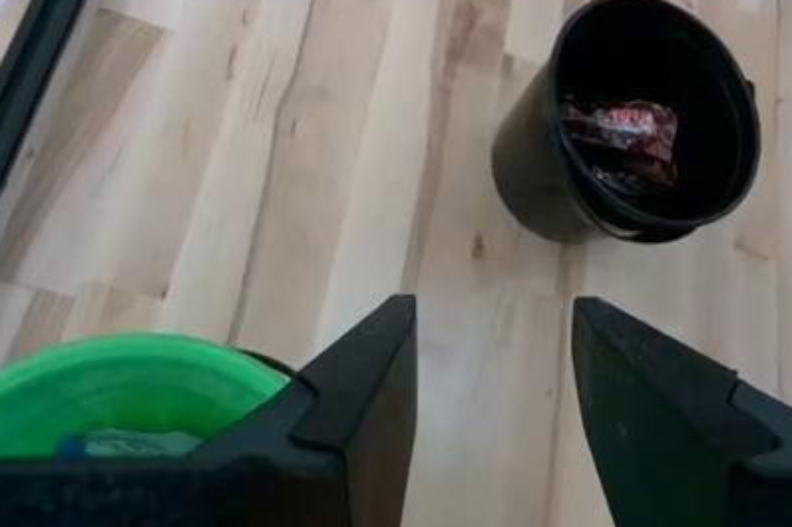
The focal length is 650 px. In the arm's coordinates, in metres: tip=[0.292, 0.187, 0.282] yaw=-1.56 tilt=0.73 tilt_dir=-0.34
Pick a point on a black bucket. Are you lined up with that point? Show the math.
Black bucket: pixel (639, 52)
Going straight down, the gripper lands at: (313, 397)
Gap right in the image ≈ 0.193 m
Gap up in the image ≈ 0.219 m
Image right, in the arm's axes = (cos(yaw), sin(yaw)) = (cos(-1.56), sin(-1.56)) = (0.011, -1.000)
Image up, in the arm's axes = (-sin(yaw), cos(yaw)) = (1.000, 0.011)
Move = gap right · image right + gap up · image up = 0.193 · (0.011, -1.000) + 0.219 · (1.000, 0.011) = (0.221, -0.191) m
Goal = tip + move = (0.292, 0.187) + (0.221, -0.191) = (0.513, -0.004) m
Length of the move = √(0.221² + (-0.191)²) = 0.292 m
Lined up (within 0.02 m)? 0.292 ≥ 0.02, so no
